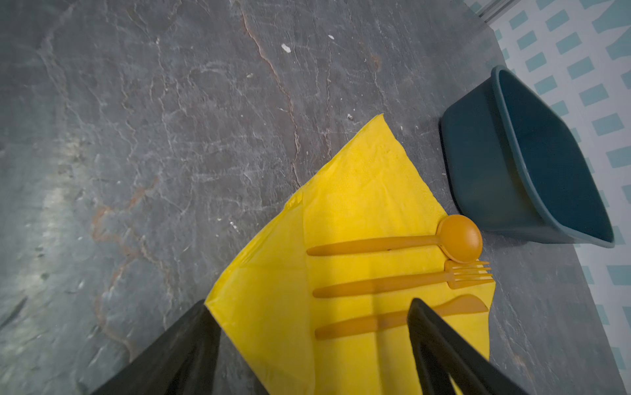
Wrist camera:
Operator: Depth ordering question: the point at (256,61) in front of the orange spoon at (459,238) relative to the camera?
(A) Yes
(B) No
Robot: A
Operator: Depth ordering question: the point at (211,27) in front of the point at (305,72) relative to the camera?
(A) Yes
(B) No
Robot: A
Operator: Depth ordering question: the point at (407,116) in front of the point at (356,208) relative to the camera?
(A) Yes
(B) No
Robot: B
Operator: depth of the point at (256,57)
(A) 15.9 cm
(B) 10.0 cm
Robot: A
